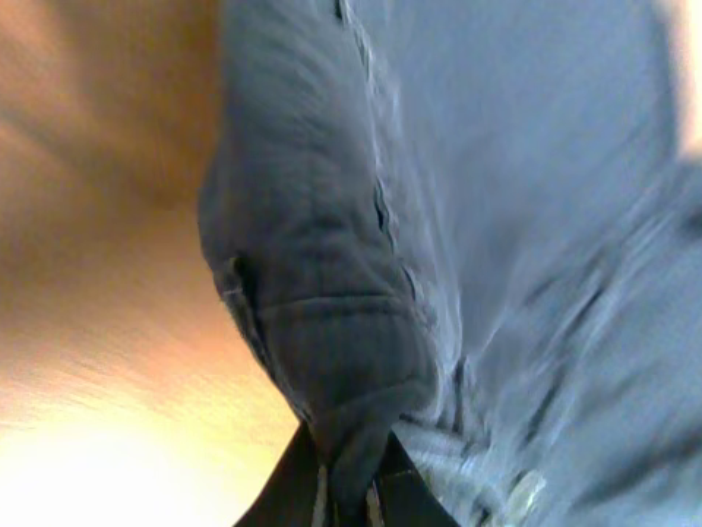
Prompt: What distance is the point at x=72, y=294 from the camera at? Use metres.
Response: around 0.137m

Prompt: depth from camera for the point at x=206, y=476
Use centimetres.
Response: around 15.8cm

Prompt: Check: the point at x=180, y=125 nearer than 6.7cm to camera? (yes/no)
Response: no

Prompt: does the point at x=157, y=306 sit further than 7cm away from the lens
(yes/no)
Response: yes

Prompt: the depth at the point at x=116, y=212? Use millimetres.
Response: around 144mm

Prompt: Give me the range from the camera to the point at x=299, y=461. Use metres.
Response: around 0.069m

